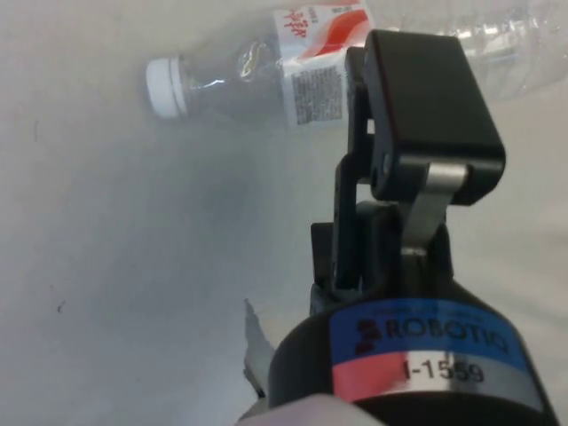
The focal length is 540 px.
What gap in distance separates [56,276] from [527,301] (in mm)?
420

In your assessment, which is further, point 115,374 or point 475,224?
point 115,374

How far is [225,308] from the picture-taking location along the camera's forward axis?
476 millimetres

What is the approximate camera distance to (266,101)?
0.282 metres

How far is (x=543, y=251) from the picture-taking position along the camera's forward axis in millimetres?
470

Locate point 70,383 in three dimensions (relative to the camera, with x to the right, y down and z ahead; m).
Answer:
(-0.208, 0.156, 0.525)

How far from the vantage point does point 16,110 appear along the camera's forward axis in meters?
0.332

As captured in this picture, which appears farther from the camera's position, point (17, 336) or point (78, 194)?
point (17, 336)

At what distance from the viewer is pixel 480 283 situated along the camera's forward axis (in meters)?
0.490

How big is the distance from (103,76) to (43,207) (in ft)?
0.376

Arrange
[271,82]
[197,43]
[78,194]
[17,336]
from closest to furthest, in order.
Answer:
[271,82]
[197,43]
[78,194]
[17,336]

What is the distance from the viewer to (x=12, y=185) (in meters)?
0.368

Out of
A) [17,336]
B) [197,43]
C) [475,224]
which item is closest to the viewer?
[197,43]

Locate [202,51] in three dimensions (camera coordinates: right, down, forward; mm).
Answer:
(-49, -101, 319)

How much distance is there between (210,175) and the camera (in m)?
0.380

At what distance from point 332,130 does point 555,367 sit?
0.417 m

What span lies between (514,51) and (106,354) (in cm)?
41.6

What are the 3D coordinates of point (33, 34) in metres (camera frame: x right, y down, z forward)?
(-0.140, -0.105, 0.303)

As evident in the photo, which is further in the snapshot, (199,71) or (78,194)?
(78,194)

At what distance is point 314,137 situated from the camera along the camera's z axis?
14.48 inches

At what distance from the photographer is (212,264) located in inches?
17.28

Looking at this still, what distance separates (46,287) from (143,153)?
15.7cm

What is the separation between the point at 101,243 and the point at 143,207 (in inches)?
1.93
